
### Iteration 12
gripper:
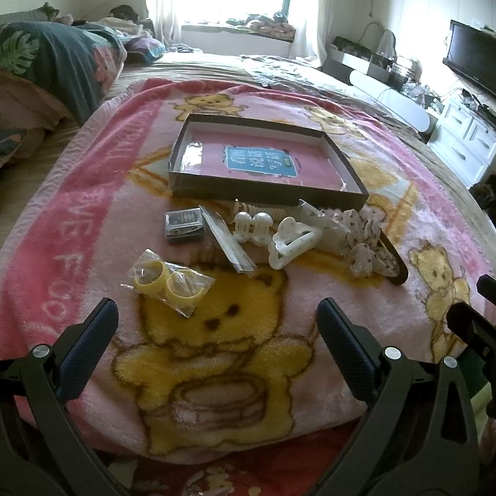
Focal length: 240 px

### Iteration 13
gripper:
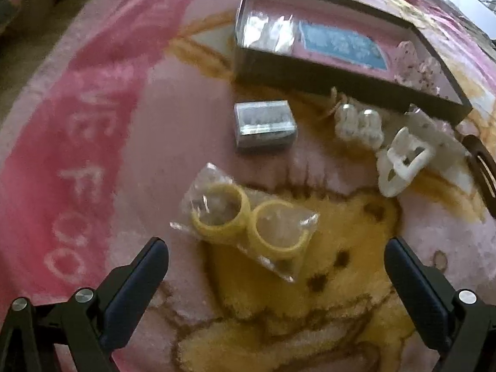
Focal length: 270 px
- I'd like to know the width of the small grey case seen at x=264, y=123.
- 4.4 cm
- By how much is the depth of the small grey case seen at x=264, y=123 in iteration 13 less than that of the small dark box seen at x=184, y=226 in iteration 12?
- 7.4 cm
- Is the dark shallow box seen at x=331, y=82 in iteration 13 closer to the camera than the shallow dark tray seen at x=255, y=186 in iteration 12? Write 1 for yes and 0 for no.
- 1
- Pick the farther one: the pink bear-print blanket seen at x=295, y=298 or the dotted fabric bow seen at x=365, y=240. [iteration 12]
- the dotted fabric bow
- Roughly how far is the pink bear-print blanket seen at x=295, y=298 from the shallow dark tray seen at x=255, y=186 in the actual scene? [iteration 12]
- 15.4 cm
